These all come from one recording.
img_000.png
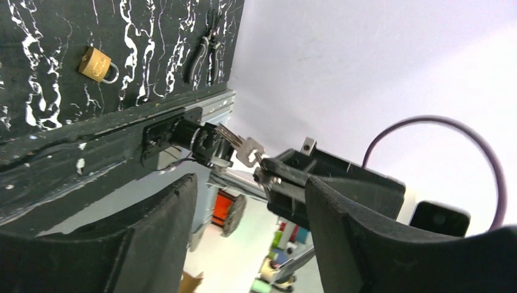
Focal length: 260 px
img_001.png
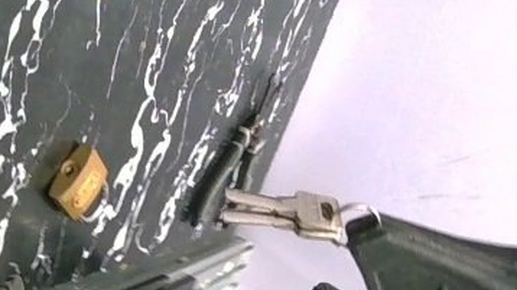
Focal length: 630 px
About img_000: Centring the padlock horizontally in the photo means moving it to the right.
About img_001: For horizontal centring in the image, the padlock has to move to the right.
